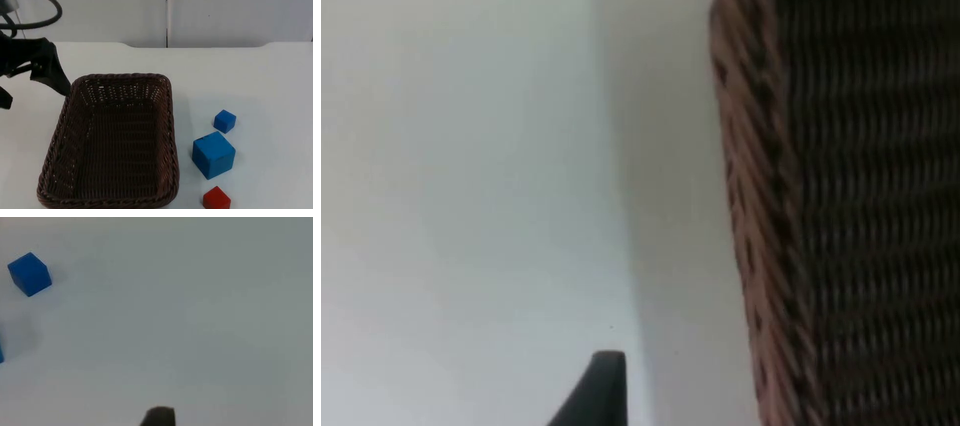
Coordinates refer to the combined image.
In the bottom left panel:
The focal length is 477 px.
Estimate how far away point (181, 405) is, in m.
0.431
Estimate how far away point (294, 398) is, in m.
0.436
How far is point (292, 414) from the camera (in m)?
0.425
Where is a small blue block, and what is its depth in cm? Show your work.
Location: (28, 274)
Endpoints: (20, 257), (40, 291)
Size in the image = sqrt((40 - 20)^2 + (291 - 257)^2) = 39 px
Physical size: about 4.1 cm
Depth = focal length * physical size / size in the image = 477 * 4.1 / 39 = 50.1 cm
